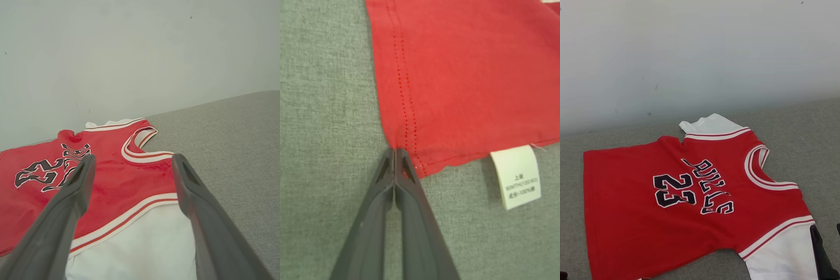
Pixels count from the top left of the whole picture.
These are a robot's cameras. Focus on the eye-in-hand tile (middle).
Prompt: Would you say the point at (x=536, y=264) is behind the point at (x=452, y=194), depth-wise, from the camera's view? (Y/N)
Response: Y

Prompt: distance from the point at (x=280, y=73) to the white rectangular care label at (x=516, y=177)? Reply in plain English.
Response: Straight line: 13.0 cm.

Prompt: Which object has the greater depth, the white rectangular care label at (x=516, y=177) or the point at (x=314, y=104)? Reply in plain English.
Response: The white rectangular care label at (x=516, y=177), it's more distant.

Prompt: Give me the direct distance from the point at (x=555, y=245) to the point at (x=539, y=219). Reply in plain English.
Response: Roughly 2.5 cm in a straight line.

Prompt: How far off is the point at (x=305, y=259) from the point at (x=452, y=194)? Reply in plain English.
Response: Looks like 7.6 cm.

